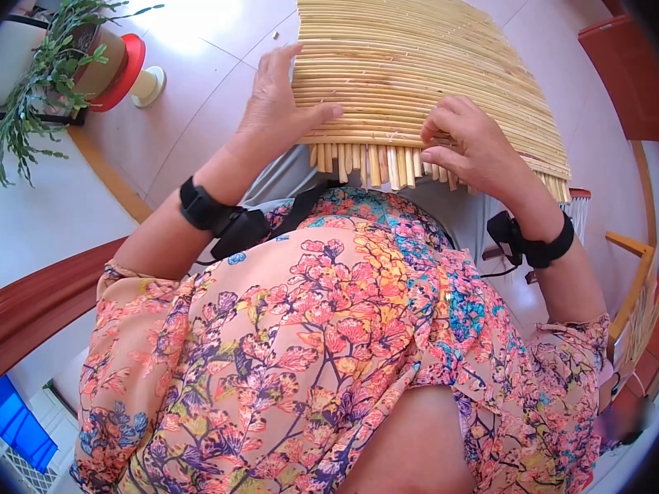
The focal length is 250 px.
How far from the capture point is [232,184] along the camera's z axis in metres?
0.214

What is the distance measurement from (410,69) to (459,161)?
0.156 m

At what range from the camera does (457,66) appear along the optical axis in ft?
0.836

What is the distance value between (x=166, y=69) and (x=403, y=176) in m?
1.329

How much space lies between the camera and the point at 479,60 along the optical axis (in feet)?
0.851

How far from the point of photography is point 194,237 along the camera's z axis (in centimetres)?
22.7

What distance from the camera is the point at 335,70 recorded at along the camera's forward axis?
253 millimetres

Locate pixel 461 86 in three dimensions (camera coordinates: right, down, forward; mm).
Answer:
(179, -212, 255)

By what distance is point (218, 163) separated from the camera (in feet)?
0.693

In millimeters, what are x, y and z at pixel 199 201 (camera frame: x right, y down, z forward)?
(-122, -42, 213)

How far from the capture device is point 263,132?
20.2 centimetres

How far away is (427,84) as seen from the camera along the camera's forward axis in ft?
0.833

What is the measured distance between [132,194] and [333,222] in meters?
0.928

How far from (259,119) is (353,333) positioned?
0.626 ft

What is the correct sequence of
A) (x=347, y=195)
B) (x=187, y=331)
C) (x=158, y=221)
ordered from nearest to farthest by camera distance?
(x=187, y=331), (x=158, y=221), (x=347, y=195)

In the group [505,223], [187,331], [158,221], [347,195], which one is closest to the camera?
[187,331]

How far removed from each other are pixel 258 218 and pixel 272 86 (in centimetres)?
13.2

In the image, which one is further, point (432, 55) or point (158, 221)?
point (432, 55)

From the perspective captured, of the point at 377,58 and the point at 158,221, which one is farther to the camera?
the point at 377,58

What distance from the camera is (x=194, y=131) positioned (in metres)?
0.713

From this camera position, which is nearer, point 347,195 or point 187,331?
point 187,331

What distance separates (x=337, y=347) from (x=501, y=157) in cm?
20.1

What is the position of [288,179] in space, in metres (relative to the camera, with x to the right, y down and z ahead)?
(-0.056, -0.093, 0.337)
